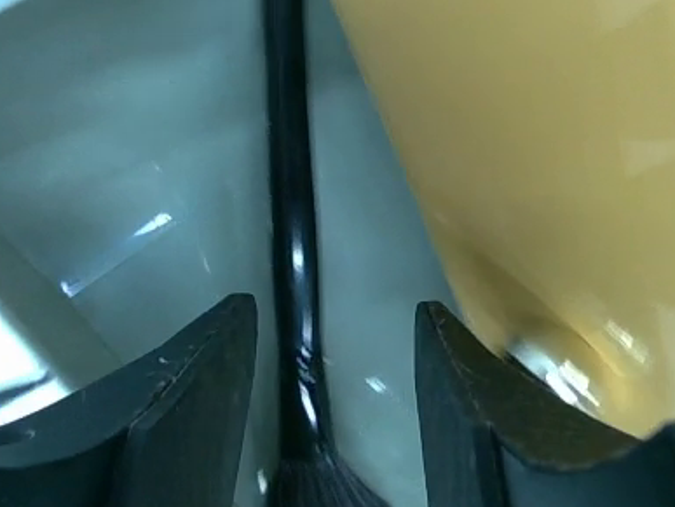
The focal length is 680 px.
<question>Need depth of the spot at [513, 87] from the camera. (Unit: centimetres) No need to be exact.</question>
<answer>approx. 10 centimetres</answer>
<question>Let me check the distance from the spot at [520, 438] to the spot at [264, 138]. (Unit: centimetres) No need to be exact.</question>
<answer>approx. 13 centimetres</answer>
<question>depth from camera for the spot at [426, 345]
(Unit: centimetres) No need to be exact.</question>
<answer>approx. 13 centimetres</answer>
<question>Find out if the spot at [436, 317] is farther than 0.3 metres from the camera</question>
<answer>no</answer>
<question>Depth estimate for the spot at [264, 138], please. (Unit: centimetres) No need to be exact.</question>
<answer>approx. 19 centimetres</answer>
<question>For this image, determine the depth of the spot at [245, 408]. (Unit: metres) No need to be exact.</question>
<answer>approx. 0.14 metres</answer>
